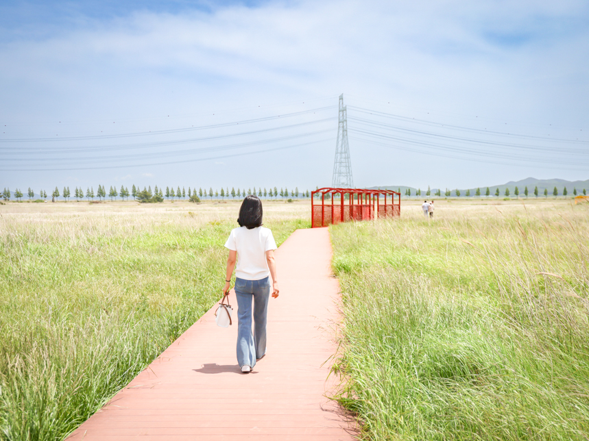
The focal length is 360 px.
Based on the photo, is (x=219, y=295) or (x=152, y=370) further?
(x=219, y=295)

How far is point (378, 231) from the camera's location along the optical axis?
49.8ft

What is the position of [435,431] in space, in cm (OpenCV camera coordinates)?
(108, 162, 270)

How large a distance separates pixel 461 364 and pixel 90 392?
12.4 feet

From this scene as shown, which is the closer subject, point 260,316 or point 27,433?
point 27,433

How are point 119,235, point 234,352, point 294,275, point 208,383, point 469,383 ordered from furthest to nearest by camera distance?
point 119,235 > point 294,275 > point 234,352 > point 208,383 > point 469,383

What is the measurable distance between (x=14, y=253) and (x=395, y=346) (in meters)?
13.5

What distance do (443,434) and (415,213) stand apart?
41433mm

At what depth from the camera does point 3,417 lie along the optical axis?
3.11 meters

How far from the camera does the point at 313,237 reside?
20.0 m

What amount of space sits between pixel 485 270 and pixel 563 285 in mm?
2876

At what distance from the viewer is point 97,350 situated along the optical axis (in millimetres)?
4346

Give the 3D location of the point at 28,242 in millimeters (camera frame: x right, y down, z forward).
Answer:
(-10224, 866, 14171)

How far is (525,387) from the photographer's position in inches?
116

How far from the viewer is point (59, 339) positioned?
4.40 metres

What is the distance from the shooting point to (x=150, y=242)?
16.0m

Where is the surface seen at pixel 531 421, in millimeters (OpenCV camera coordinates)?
(1686, 1436, 2478)

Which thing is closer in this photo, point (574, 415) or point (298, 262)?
point (574, 415)

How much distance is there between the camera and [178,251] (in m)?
13.8

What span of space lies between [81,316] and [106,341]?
1.84 metres

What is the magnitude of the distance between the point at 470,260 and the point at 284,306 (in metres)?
4.66

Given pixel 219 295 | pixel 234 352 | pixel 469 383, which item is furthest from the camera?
pixel 219 295

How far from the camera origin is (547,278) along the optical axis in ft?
15.1
